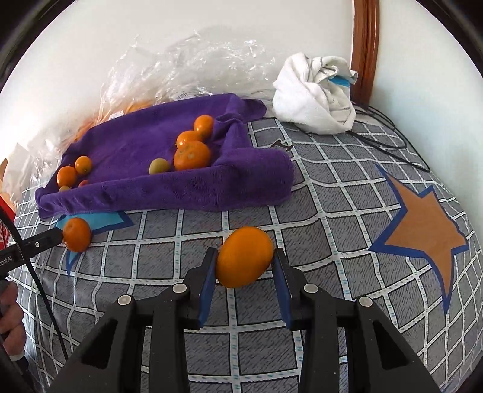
Q: Direction in the image for moving the purple towel located at column 244, row 175 to the white cloth located at column 312, row 101? Pick up or down.
[1] up [2] down
A: [1]
Q: If someone slid the white cloth located at column 312, row 101 over to the orange located at column 245, row 254, would it travel up or down in the frame?
[1] down [2] up
A: [1]
Q: Seen from the camera, does the orange located at column 245, row 254 have to move closer or farther to get over to the purple towel located at column 244, row 175?
[1] farther [2] closer
A: [1]
Q: Given a maximum jaw aperture of 0.5 in, is the orange located at column 245, row 254 too wide to be grasped between the jaws?
[1] Yes [2] No
A: [1]
